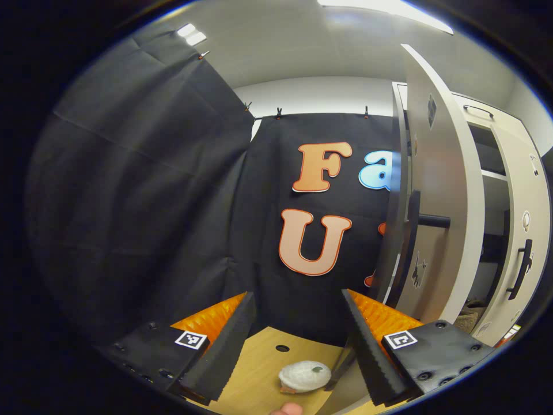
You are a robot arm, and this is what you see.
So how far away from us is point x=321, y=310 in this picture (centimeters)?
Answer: I'd say 76.7 cm.
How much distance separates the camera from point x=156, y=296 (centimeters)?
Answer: Around 51.2 cm.
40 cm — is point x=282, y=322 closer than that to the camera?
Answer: No.
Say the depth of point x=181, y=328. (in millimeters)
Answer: About 77 mm from the camera.
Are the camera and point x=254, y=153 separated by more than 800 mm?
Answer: Yes.
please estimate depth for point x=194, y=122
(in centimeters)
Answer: I'd say 65.2 cm.
